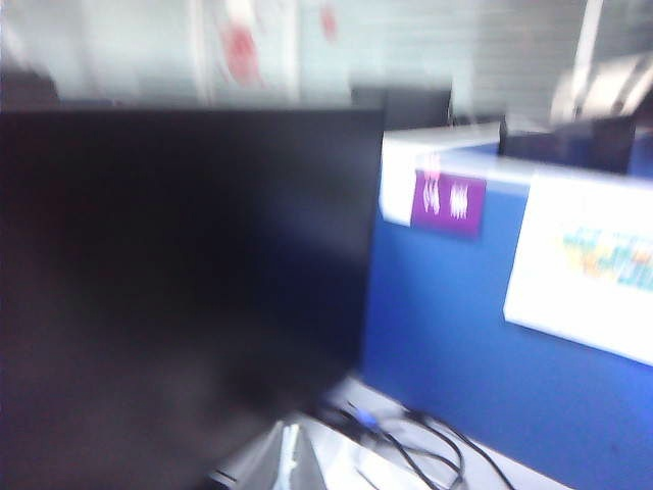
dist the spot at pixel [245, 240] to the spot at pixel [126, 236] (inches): 5.1
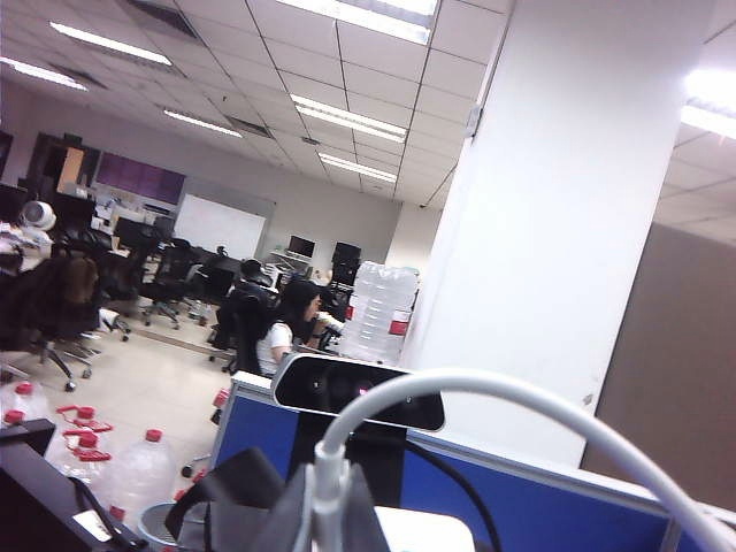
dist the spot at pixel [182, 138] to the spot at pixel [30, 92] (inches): 66.9
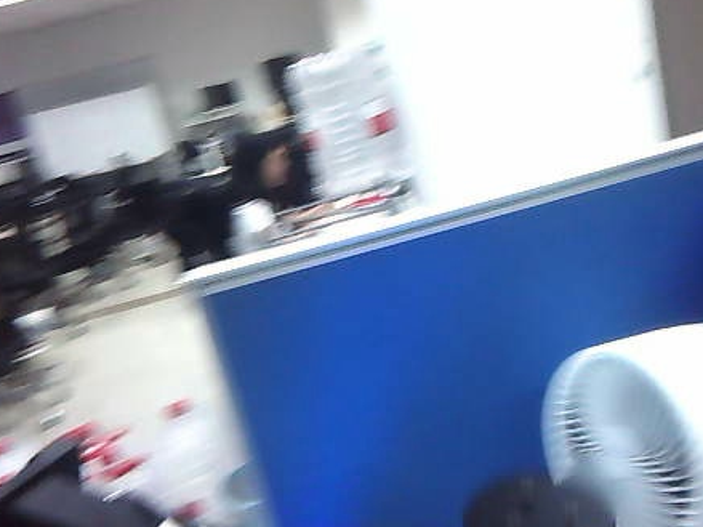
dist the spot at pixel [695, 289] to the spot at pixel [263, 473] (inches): 19.0
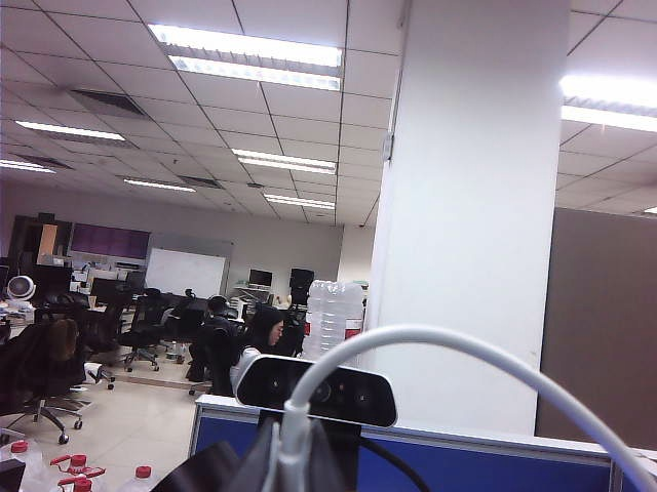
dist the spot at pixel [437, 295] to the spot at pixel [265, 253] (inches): 126.8
